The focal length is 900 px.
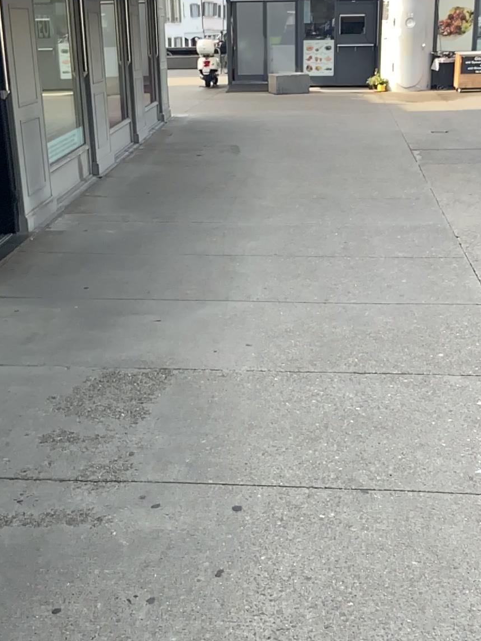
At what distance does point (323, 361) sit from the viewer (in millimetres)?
4346

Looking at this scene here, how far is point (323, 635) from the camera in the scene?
94.6 inches

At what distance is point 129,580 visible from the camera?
2657 mm

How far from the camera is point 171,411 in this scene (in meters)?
3.86

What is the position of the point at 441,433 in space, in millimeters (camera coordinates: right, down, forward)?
(811, 453, 3608)

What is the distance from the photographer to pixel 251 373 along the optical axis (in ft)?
13.9

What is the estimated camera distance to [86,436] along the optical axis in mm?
3636

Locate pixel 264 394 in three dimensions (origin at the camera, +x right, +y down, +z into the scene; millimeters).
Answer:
(107, 332, 4007)

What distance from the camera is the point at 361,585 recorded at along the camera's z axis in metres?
2.63

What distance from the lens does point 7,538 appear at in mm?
2898

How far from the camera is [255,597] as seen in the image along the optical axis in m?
2.57
